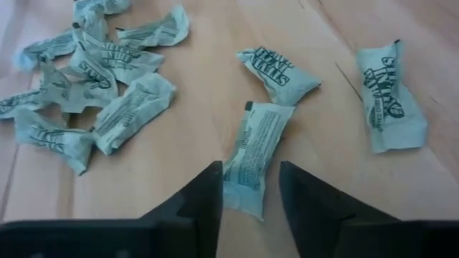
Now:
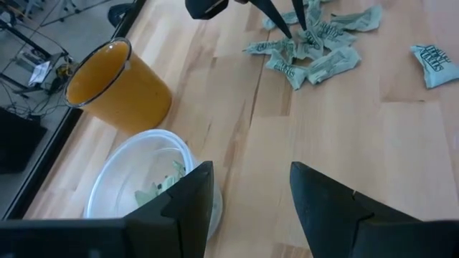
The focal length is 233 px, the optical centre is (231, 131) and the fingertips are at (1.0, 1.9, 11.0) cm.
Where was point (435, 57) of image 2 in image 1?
[273, 65]
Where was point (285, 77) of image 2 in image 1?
[57, 156]
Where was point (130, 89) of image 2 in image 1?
out of view
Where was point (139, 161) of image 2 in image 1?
out of view
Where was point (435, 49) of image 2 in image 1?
[268, 53]
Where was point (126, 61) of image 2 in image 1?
out of view
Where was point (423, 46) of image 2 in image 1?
[251, 51]
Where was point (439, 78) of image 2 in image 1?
[291, 95]
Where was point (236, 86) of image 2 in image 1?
out of view
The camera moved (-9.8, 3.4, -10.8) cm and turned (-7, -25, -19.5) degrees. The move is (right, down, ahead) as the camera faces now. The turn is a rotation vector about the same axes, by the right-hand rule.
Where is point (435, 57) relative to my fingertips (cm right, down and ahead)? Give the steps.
In image 1: (273, 65)
Lens distortion: small
Without the rotation = (273, 65) rotated by (7, 25, 19.5) degrees = (432, 57)
Parallax in x = 432 - 435 = -3 px, too small to triangulate
Estimated depth ≈ 20.9 cm
Right of the camera ≈ 18.5 cm
Down from the camera ≈ -6.7 cm
Offset = (right, down, depth) - fingertips = (18.5, -6.7, 20.9) - (1.0, 1.9, 11.0) = (17.5, -8.6, 9.9) cm
Would closing now pinch that exact spot? no
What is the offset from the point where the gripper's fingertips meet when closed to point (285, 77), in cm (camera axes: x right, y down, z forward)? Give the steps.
In image 1: (57, 156)
Lens distortion: small
Without the rotation = (57, 156) rotated by (7, 25, 19.5) degrees = (186, 92)
Parallax in x = 186 - 285 = -99 px
Pixels from centre = 186 - 231 = -45 px
Depth = (focal length · move right - pixels from centre · move ahead) / parallax = (233 · (-9.8) - (-45) · (-10.8)) / (-99) = (-2283.4 - 486) / (-99) = -2769.4 / (-99) = 28.0 cm
Right of the camera = (x - centre x) · depth / focal length = (285 - 231) · 28.0 / 233 = 6.5 cm
Down from the camera = (y - centre y) · depth / focal length = (77 - 131) · 28.0 / 233 = -6.5 cm
Offset = (right, down, depth) - fingertips = (6.5, -6.5, 28.0) - (1.0, 1.9, 11.0) = (5.5, -8.4, 17.0) cm
Would closing now pinch that exact spot? no
